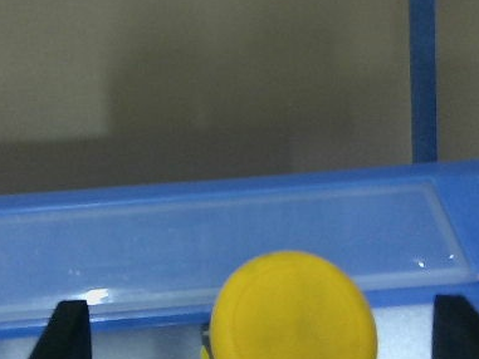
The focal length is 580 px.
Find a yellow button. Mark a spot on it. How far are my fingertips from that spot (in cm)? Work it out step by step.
Where the fingertips would meet: pixel (257, 315), depth ≈ 16.0 cm
Yellow button: pixel (293, 329), depth ≈ 13.2 cm
Ahead = object depth − fingertip depth = 13.2 − 16.0 = -2.8 cm
Right of the fingertips ≈ 0.6 cm
Down from the fingertips ≈ -0.7 cm
Straight-line distance = √(ahead² + right² + down²) = √((-2.8)² + 0.6² + (-0.7)²) = 2.9 cm
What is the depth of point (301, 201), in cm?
17.9
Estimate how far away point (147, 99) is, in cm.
22.3
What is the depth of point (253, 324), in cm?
13.3
